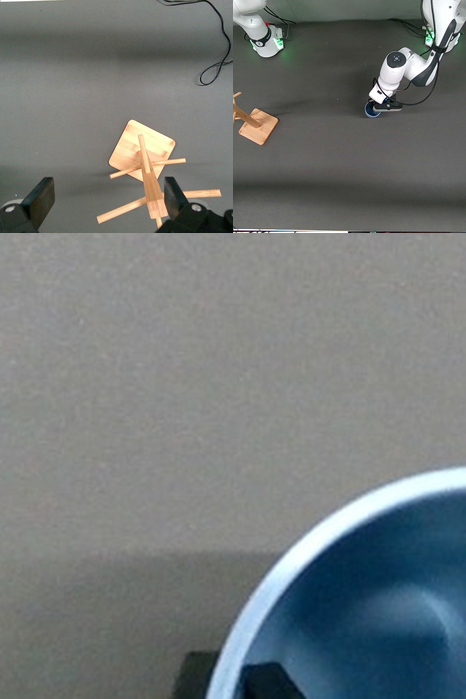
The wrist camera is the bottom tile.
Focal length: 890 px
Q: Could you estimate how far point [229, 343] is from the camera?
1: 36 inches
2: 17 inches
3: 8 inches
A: 3
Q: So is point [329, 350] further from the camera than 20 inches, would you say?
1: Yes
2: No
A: 2
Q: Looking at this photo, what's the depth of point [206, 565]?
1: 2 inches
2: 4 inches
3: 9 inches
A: 3
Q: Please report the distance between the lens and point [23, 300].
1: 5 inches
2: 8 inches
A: 2
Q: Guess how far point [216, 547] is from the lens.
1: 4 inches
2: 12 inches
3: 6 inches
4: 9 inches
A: 4
